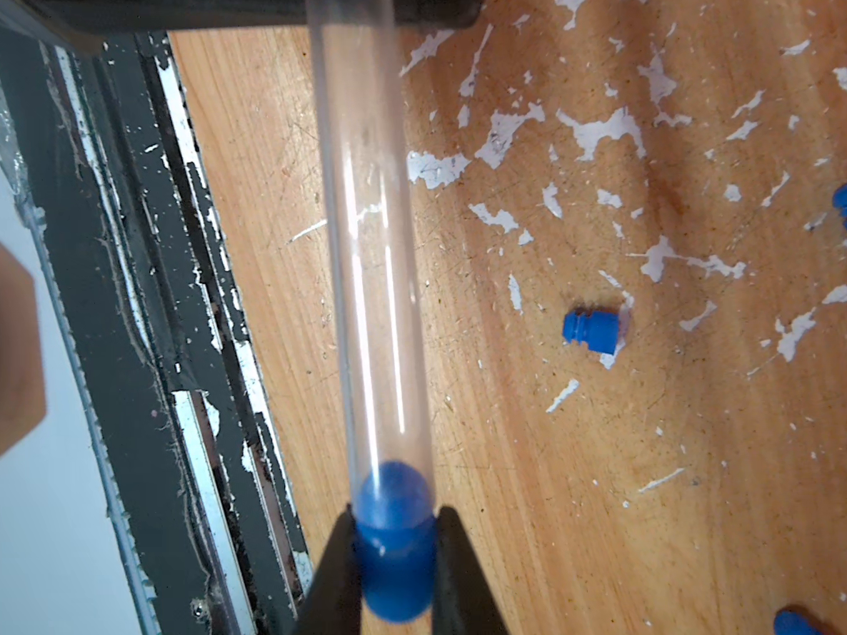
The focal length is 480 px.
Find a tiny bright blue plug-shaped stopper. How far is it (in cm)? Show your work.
Position in the image: (592, 327)
Opposite edges: (563, 325), (618, 334)
Size in pixels = √((618 - 563)² + (334 - 325)²) = 56 px
Actual size ≈ 2.2 cm
Distance from the camera = focal length × actual size / size in pixels = 480 × 2.2 / 56 = 18.9 cm
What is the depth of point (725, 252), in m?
0.189
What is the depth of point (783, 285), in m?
0.185
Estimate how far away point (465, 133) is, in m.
0.210
